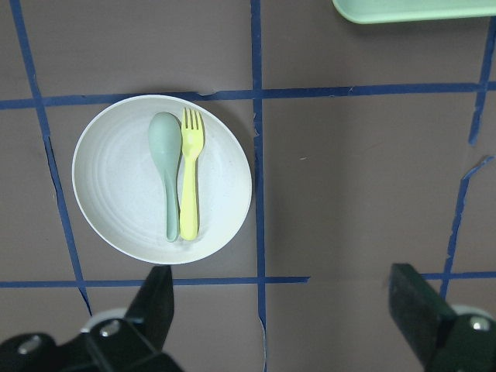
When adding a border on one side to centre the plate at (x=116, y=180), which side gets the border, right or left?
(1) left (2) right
(1) left

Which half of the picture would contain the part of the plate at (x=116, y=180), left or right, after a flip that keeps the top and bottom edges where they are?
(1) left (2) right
(2) right

